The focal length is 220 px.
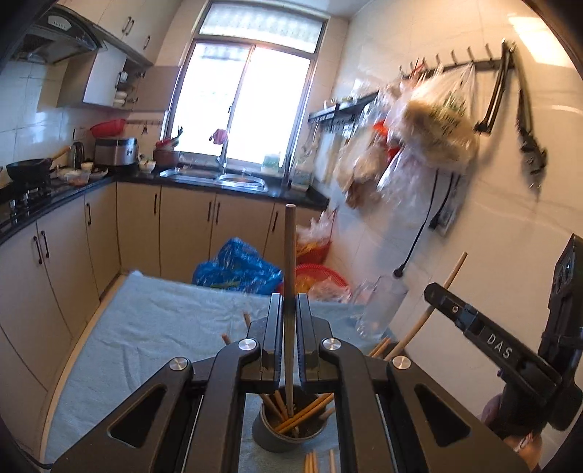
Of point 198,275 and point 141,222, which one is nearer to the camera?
point 198,275

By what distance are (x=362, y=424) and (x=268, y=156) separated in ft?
6.284

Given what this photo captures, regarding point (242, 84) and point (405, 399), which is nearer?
point (405, 399)

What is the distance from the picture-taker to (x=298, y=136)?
5.592 feet

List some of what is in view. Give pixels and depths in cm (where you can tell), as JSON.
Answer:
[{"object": "blue-grey cloth", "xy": [153, 328], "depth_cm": 35.9}, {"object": "dark grey cup", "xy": [268, 438]}]

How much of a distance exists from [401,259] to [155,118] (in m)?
1.982

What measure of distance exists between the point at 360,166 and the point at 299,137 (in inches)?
40.11

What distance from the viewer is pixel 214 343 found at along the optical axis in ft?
1.252

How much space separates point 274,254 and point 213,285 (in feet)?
2.496

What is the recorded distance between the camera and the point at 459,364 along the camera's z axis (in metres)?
0.389

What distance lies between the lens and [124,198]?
115.1 centimetres

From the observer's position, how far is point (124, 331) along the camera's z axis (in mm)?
320

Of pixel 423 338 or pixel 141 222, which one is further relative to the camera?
pixel 141 222

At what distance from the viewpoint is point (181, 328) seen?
15.27 inches

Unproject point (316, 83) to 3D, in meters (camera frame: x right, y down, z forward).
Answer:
(0.228, -1.349, 1.538)

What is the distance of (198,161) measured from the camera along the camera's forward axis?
66.96 inches

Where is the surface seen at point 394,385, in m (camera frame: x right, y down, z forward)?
(0.035, 0.047, 0.057)

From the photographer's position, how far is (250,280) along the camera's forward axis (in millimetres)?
749
